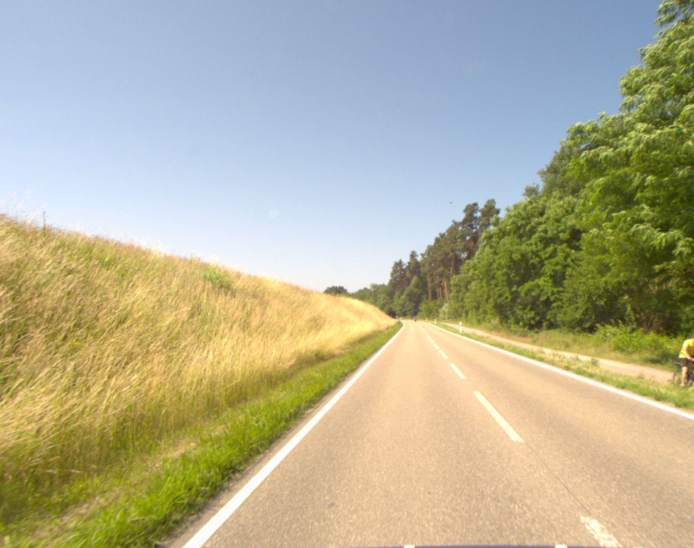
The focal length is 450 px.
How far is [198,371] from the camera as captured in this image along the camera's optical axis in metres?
9.63

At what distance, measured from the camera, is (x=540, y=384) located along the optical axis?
10.2m

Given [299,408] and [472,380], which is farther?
[472,380]

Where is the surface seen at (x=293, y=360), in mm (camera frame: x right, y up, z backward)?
(-1606, -2894, -14864)

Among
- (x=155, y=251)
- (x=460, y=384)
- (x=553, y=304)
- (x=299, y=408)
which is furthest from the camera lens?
(x=553, y=304)

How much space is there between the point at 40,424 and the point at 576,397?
27.8 ft

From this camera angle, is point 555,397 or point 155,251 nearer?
point 555,397

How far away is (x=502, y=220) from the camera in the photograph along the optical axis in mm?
42929

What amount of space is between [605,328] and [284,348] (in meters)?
21.6

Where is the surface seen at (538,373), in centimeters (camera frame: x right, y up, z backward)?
(563, -287, -1212)

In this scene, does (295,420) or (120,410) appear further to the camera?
(295,420)

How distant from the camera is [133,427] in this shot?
6464 mm

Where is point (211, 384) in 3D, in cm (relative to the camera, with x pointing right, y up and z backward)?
(-265, -227, -938)

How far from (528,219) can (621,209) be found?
1020 inches

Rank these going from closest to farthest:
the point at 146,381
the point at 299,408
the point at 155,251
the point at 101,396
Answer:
the point at 101,396 → the point at 146,381 → the point at 299,408 → the point at 155,251

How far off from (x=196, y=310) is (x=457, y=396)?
985cm

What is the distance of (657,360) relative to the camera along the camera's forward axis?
19.1 metres

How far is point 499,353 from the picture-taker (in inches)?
757

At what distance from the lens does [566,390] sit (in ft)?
30.2

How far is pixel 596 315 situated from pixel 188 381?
2707 centimetres

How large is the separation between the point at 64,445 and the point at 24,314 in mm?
3941

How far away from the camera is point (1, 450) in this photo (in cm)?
428

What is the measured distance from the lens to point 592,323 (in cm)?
2937
